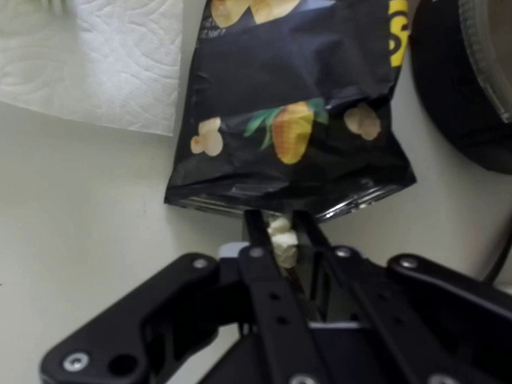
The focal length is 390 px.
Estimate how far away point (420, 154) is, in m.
0.243
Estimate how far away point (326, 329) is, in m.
0.095
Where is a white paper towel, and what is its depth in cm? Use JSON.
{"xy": [81, 65], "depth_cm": 18.0}
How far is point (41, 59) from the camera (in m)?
0.174
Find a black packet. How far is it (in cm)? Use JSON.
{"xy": [288, 148], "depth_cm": 15.5}
